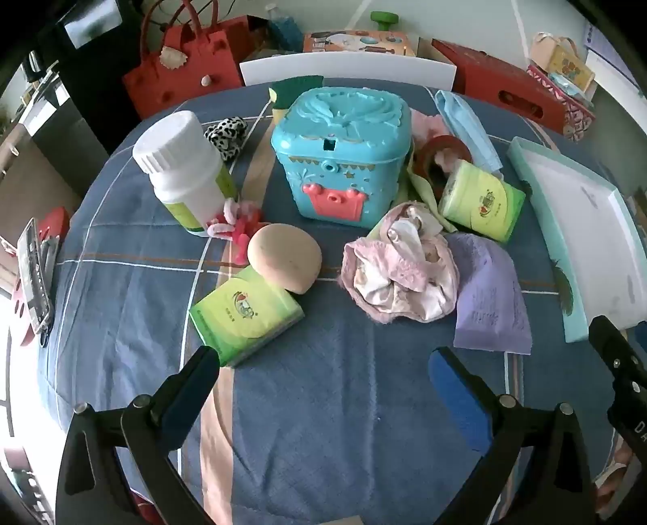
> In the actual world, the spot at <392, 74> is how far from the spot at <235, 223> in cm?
39.8
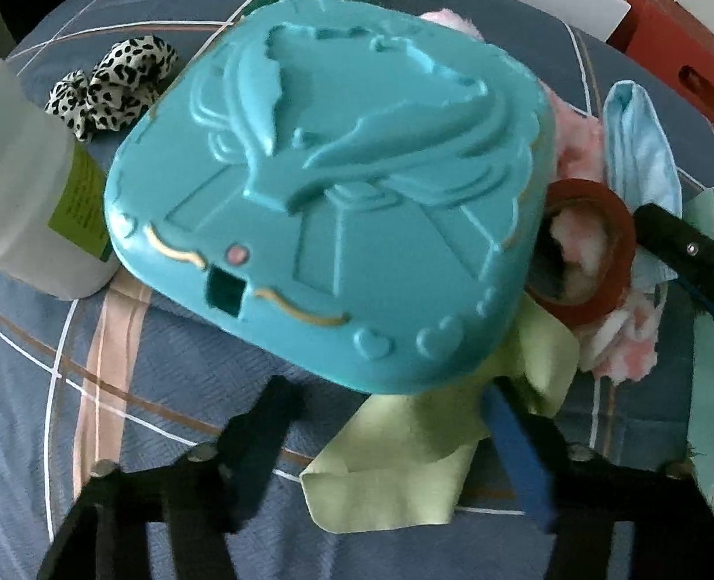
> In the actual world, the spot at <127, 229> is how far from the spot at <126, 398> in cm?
9.9
